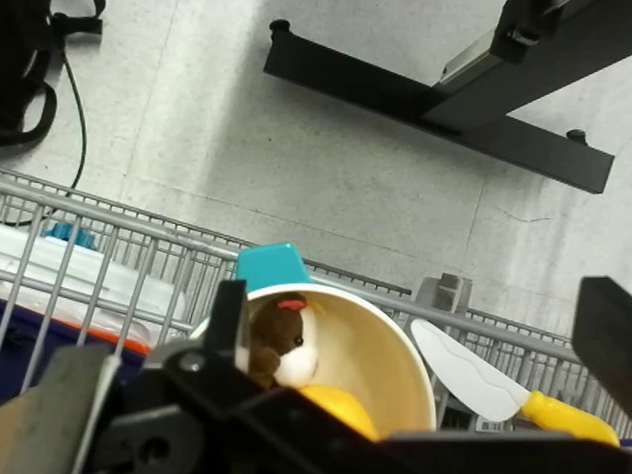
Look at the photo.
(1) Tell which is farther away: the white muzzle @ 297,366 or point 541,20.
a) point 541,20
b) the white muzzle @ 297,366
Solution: a)
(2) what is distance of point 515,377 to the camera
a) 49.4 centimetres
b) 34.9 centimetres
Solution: b)
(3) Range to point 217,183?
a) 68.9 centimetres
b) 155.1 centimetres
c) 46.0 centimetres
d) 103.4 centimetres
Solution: d)
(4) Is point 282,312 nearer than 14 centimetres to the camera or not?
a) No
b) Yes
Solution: a)
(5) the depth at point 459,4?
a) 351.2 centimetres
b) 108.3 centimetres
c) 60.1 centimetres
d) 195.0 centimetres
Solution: b)
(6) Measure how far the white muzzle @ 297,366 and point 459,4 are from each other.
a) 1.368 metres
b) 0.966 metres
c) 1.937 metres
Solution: b)
